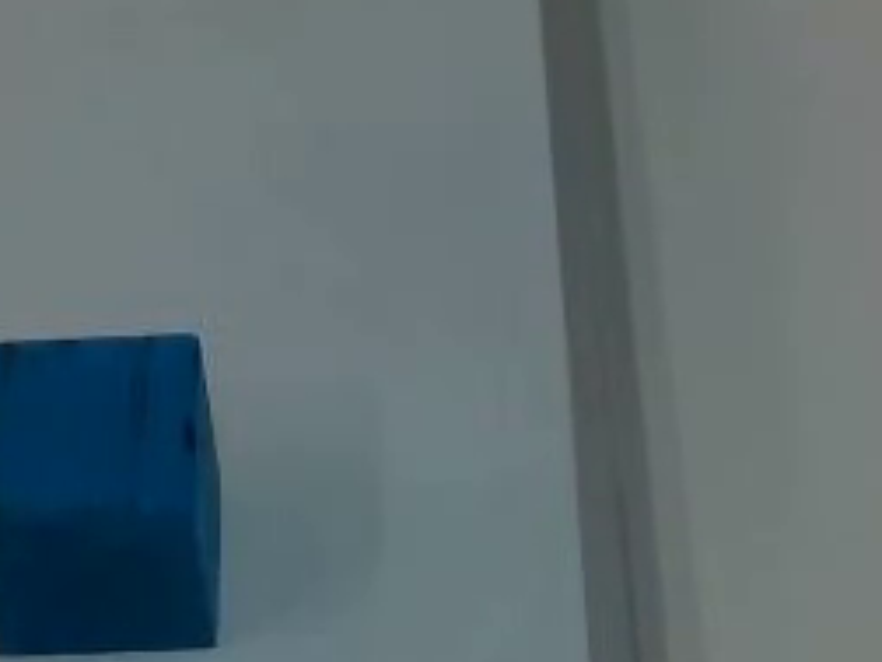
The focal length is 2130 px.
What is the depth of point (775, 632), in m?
0.46
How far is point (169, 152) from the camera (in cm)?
56.8
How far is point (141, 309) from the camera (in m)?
0.53
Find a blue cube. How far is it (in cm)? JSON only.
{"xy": [92, 474], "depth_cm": 42.7}
